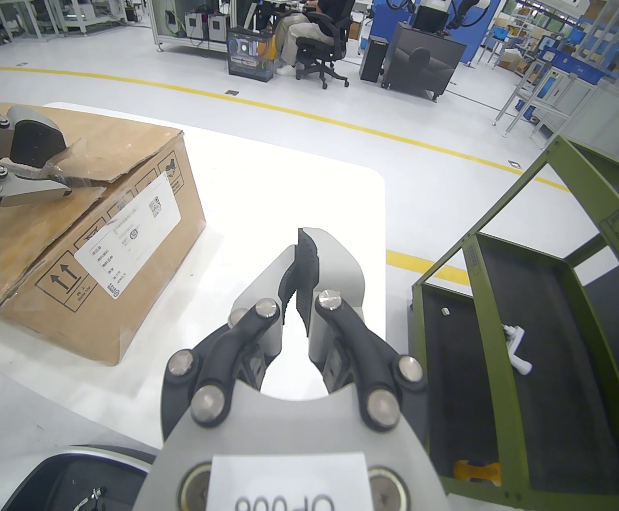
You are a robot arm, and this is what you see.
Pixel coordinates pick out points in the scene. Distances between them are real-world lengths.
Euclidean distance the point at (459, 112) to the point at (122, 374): 149.0 inches
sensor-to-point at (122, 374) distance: 10.1 inches
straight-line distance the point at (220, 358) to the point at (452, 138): 115.6 inches
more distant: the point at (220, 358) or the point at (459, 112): the point at (459, 112)
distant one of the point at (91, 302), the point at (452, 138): the point at (452, 138)
